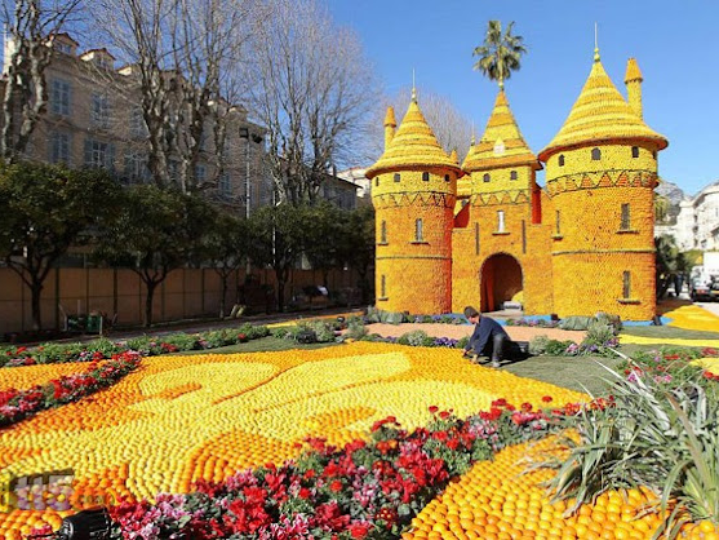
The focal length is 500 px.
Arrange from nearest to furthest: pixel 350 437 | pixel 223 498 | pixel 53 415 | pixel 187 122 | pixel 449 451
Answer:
1. pixel 223 498
2. pixel 449 451
3. pixel 350 437
4. pixel 53 415
5. pixel 187 122

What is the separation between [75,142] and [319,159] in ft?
55.3

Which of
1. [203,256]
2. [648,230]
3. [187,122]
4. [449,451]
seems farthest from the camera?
[187,122]

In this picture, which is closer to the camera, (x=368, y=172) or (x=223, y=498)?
(x=223, y=498)

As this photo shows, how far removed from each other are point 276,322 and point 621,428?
21.0 m

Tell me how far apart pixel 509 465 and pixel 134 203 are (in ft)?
61.8

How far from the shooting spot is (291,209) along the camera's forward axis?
31.3 meters

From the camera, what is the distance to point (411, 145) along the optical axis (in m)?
24.9

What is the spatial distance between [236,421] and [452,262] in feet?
62.6

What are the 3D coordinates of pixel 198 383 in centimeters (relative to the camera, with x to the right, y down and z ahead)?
(-327, 229, 1017)

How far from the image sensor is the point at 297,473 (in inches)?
204

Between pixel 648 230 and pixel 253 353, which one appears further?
pixel 648 230

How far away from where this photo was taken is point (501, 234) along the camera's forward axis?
24.3 m

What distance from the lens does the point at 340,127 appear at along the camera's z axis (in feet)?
131

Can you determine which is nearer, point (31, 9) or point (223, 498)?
point (223, 498)

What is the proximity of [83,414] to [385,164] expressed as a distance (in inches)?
760

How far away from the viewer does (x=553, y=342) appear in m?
13.2

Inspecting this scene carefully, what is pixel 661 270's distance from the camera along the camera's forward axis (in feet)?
110

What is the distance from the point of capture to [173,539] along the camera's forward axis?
12.9 feet

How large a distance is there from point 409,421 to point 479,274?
18.1m

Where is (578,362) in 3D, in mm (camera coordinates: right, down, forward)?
(5241, 2204, 12028)

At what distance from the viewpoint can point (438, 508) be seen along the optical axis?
4.70 m

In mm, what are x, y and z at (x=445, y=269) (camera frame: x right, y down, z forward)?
(4324, -34, 25158)
